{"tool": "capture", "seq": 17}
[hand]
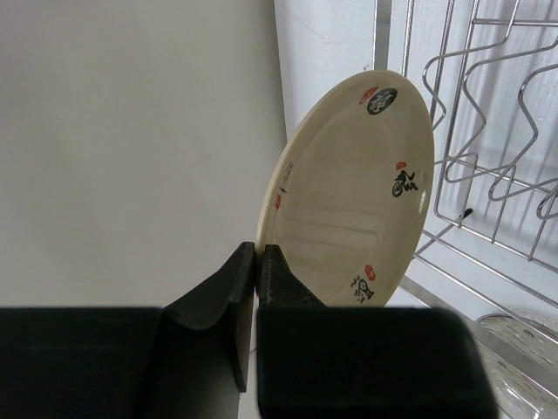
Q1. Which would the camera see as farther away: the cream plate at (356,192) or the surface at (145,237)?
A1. surface at (145,237)

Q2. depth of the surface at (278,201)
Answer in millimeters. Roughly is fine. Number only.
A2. 144

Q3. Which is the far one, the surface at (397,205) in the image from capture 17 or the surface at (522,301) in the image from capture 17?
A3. surface at (522,301) in the image from capture 17

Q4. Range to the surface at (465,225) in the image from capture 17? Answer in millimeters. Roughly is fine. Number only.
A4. 343

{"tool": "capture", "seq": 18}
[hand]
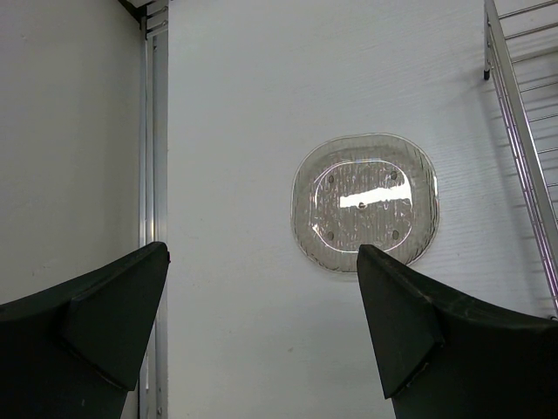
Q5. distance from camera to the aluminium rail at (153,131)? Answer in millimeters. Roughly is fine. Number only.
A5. 528

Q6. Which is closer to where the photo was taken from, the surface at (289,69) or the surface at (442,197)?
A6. surface at (442,197)

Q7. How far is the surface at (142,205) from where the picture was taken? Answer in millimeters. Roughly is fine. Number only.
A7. 511

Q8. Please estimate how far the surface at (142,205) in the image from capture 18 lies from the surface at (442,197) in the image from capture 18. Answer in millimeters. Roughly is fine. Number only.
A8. 402

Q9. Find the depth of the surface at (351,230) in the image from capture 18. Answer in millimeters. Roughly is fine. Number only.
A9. 353

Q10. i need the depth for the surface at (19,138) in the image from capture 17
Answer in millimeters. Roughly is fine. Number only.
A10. 369

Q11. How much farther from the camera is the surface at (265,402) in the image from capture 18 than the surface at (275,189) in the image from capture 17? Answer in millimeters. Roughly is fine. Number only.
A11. 215

